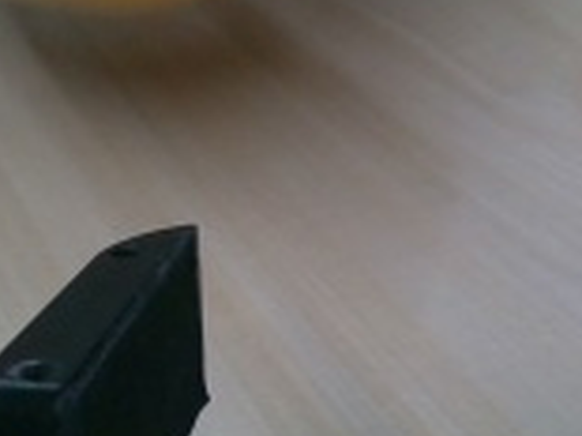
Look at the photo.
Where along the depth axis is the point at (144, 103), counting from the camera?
~25.5 centimeters.
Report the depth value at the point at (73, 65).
~27.6 centimeters.
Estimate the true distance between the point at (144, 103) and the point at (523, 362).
~14.3 centimeters.
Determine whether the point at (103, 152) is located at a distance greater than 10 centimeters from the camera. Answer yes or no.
Yes.
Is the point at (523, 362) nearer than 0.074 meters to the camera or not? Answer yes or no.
No.
